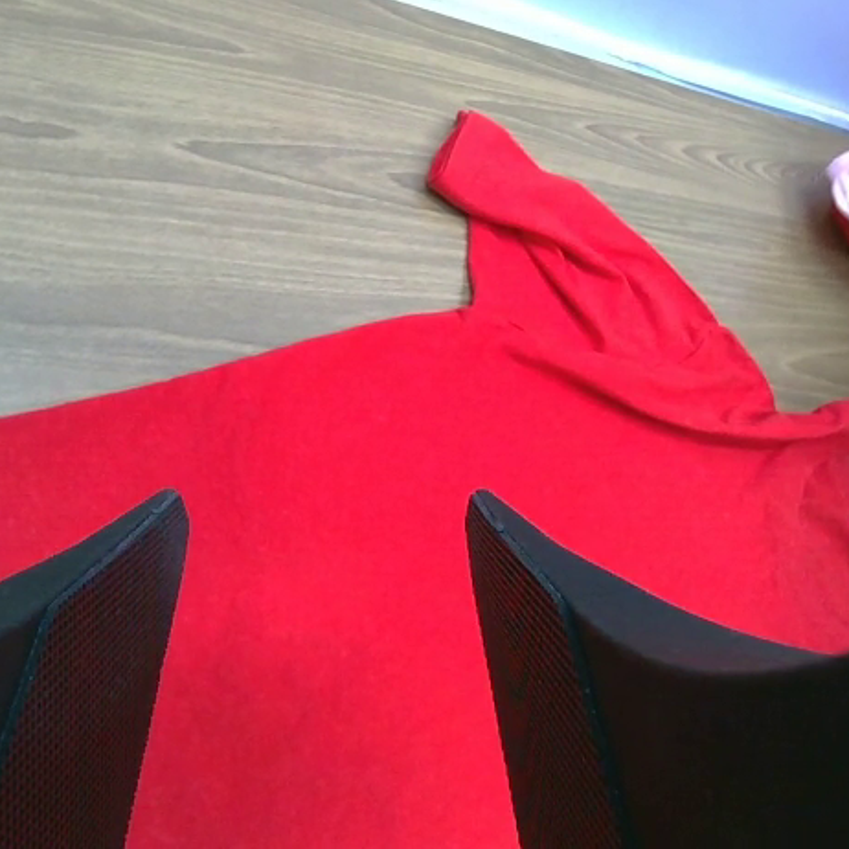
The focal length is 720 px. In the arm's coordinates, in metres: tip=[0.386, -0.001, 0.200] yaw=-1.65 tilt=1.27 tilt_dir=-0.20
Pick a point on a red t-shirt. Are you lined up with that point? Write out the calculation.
Red t-shirt: at (324, 712)
Spot straight below the gripper: (181, 602)
Gap right in the picture ≈ 0.065 m
Gap up in the picture ≈ -0.043 m
Picture right, in the arm's axes = (cos(yaw), sin(yaw)) = (cos(-1.65), sin(-1.65)) = (-0.079, -0.997)
Picture up, in the arm's axes = (-sin(yaw), cos(yaw)) = (0.997, -0.079)
Move = gap right × picture right + gap up × picture up = 0.065 × (-0.079, -0.997) + (-0.043) × (0.997, -0.079) = (-0.048, -0.061) m
Target = tip + move = (0.386, -0.001) + (-0.048, -0.061) = (0.338, -0.062) m
Distance to move = √((-0.048)² + (-0.061)²) = 0.078 m
Lined up (within 0.02 m)? 0.078 ≥ 0.02, so no
